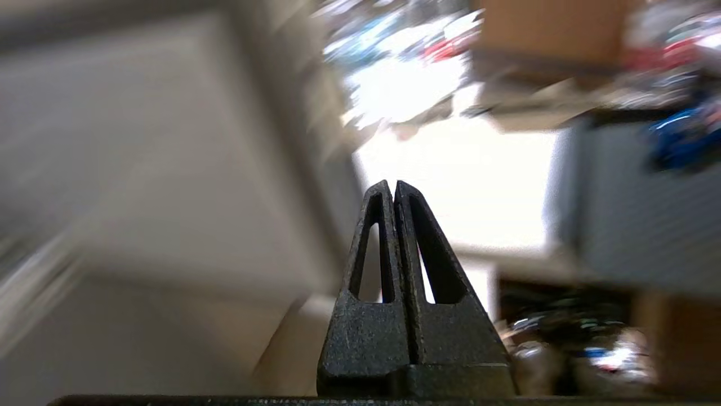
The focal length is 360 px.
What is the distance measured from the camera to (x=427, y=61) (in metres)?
0.658

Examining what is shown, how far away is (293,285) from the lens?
393 millimetres

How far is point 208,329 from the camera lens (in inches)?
36.10
